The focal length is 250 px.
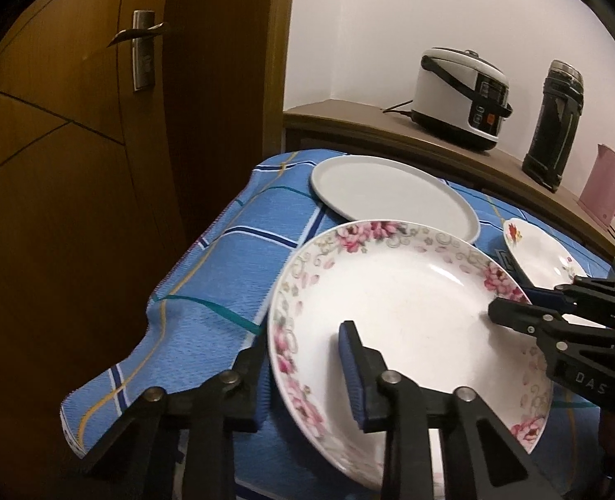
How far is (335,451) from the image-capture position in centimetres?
6.8

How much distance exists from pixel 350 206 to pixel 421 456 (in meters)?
0.22

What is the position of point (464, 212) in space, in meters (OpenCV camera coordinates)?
(0.192, -0.048, 0.267)

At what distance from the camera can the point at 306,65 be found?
1.413 feet

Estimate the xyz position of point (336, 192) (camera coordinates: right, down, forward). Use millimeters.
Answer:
(30, -60, 260)

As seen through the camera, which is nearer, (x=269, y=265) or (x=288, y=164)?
(x=269, y=265)

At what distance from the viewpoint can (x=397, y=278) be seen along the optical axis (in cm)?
16.1

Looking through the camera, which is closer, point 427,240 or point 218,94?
point 427,240

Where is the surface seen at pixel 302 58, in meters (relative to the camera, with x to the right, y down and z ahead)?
(-0.008, -0.383, 0.403)

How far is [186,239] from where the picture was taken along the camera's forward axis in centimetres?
57.0

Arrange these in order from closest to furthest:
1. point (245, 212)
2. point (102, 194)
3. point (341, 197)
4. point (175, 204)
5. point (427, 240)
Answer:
1. point (427, 240)
2. point (245, 212)
3. point (341, 197)
4. point (102, 194)
5. point (175, 204)

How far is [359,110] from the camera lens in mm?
543

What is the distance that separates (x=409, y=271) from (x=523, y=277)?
11.6 centimetres

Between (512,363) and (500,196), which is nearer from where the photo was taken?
(512,363)

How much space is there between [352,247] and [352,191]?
0.12 m

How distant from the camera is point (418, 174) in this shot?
33.4 centimetres

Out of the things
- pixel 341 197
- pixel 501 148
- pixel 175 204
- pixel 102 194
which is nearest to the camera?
pixel 341 197

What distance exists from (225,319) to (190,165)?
16.15 inches

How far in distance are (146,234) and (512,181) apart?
0.71 metres

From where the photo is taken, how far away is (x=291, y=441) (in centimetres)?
8.4

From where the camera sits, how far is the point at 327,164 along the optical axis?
0.30m

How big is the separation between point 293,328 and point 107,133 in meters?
0.41

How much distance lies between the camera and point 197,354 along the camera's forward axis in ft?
0.36
